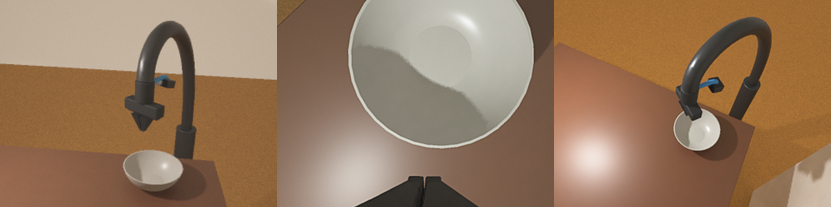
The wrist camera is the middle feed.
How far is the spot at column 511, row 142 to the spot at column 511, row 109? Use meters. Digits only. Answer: 0.094
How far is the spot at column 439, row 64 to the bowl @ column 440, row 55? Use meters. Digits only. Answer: 0.011
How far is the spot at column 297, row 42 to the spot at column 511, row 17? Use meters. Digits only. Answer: 0.266
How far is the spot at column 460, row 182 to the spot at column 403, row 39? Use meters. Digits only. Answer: 0.220
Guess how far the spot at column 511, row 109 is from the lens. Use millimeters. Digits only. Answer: 265
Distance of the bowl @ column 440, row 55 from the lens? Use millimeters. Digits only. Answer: 314
